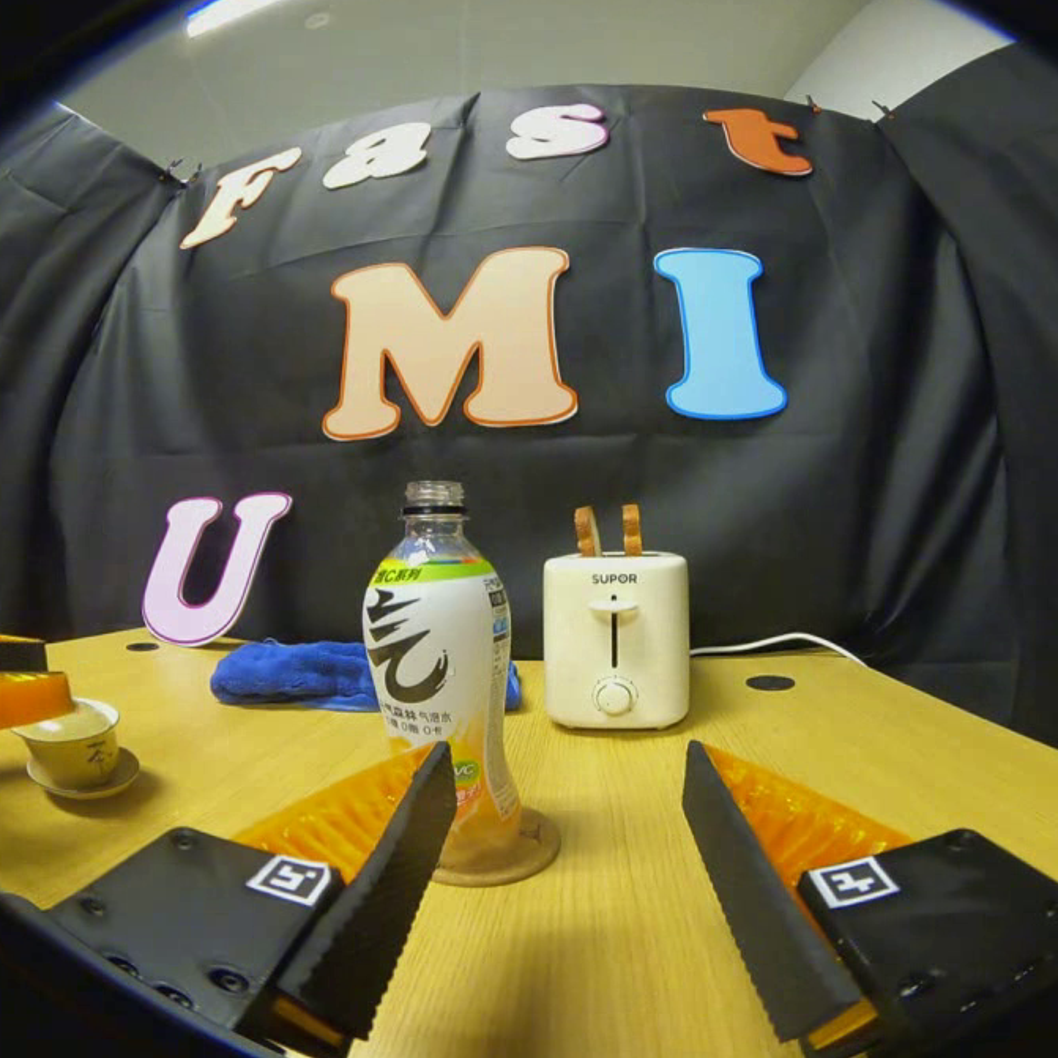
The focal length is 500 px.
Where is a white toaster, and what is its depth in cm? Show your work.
Location: (614, 598)
Endpoints: (543, 640), (688, 640)
Apparent size = 688 - 543 = 145 px
Real size ~ 12.1 cm
Distance from the camera = focal length * real size / apparent size = 500 * 12.1 / 145 = 41.7 cm
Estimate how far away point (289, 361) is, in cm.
70.0
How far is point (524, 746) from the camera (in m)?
0.380
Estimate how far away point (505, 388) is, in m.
0.672
